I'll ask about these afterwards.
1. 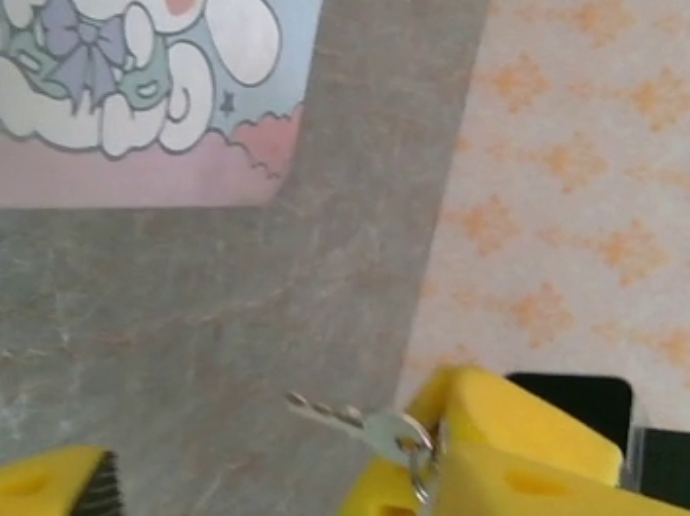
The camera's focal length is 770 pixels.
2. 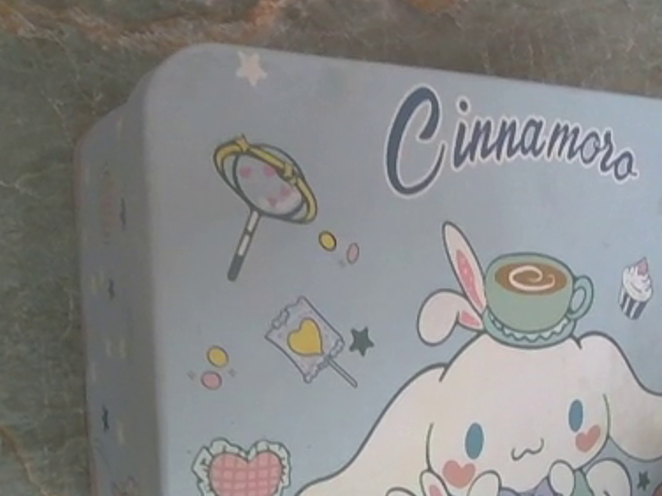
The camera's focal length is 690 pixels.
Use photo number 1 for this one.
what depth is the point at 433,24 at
The depth of the point at 433,24 is 21.5 in.

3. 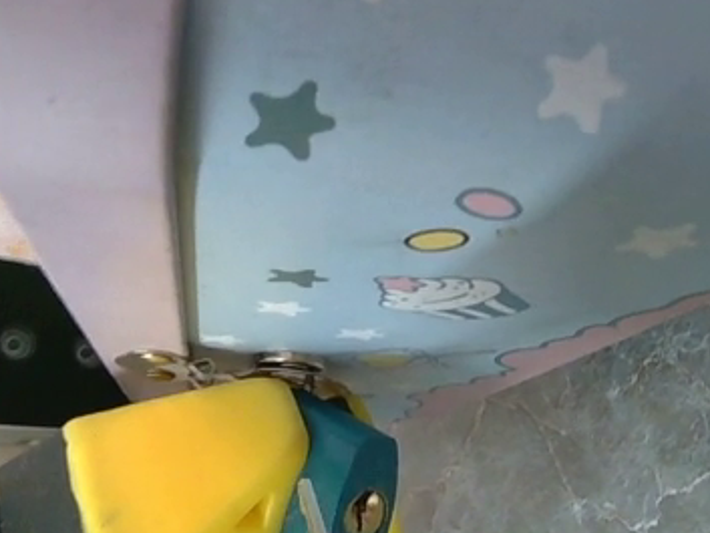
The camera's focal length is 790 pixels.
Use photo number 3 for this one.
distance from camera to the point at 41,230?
In camera coordinates, the point at 41,230 has a depth of 3.0 in.

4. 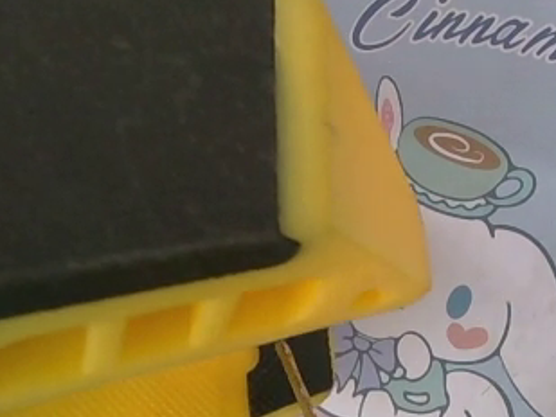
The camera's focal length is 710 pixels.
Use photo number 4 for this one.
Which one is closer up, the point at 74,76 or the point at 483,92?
The nearer to the camera, of the point at 74,76 and the point at 483,92, is the point at 74,76.

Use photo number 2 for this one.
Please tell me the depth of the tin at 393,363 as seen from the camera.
The depth of the tin at 393,363 is 5.6 in.

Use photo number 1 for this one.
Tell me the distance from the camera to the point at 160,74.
Along the camera's viewing axis, the point at 160,74 is 5.2 in out.

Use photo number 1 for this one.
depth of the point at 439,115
The range from the camera to the point at 439,115 is 24.2 in.

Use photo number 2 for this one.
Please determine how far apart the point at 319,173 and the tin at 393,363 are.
The distance separating the point at 319,173 and the tin at 393,363 is roughly 1.7 in.

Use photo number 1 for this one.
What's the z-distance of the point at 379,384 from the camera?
The distance between the lens and the point at 379,384 is 24.0 in.

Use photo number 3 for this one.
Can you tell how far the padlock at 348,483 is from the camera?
The distance from the camera to the padlock at 348,483 is 4.5 in.

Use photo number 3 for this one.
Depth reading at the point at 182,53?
From the lens, the point at 182,53 is about 2.4 in away.

